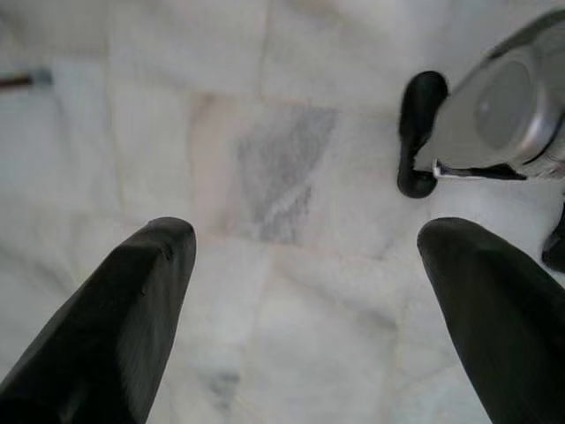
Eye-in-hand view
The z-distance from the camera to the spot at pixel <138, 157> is 63.5cm.
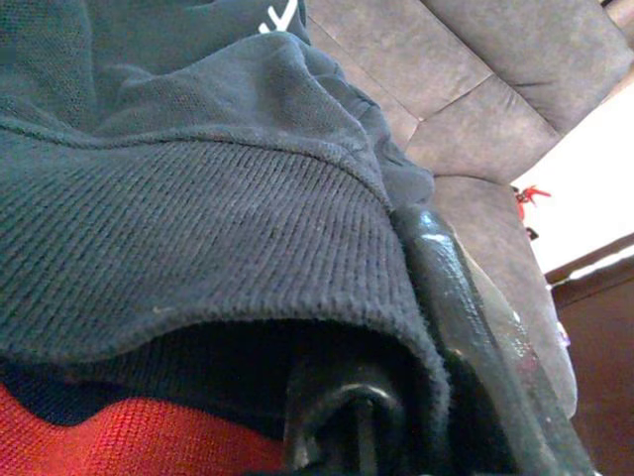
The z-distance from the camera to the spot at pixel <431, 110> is 87.4cm.
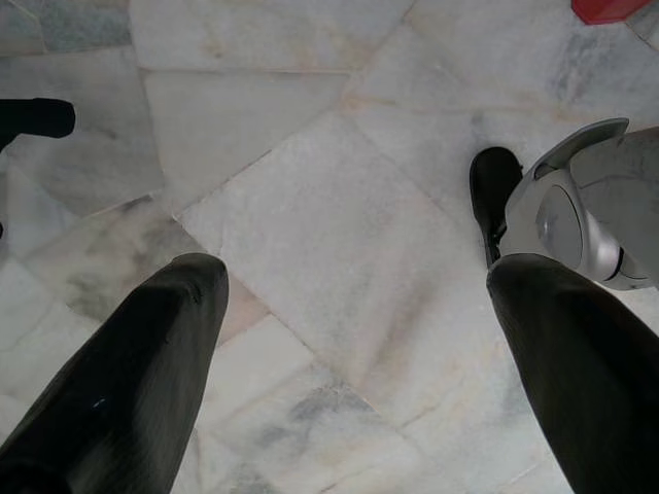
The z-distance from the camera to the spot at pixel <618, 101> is 53.9cm.
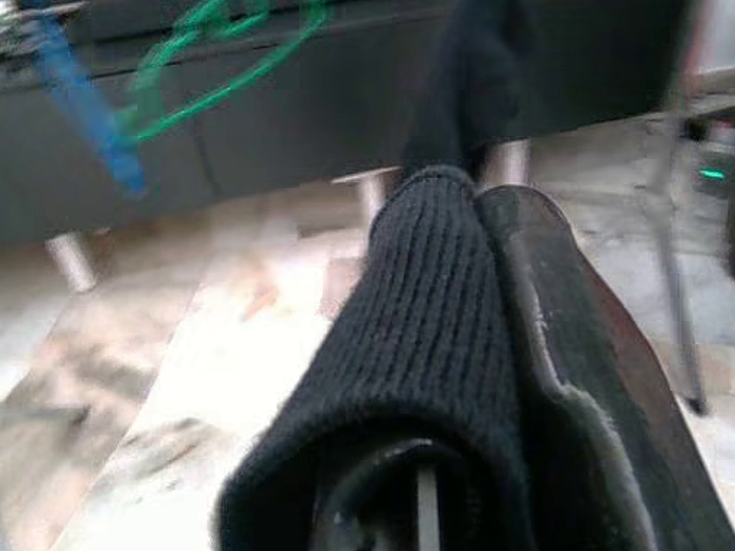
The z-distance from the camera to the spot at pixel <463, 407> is 7.2cm.
